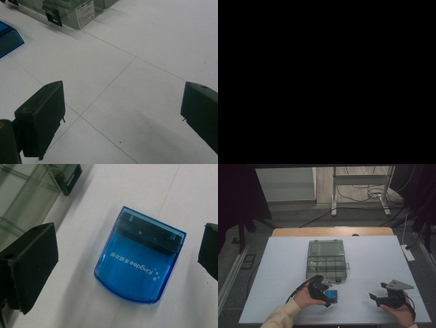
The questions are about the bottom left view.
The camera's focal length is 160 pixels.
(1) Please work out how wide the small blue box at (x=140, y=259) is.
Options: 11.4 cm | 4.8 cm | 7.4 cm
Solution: 4.8 cm
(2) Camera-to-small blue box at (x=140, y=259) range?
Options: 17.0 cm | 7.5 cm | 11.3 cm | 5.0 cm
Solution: 11.3 cm
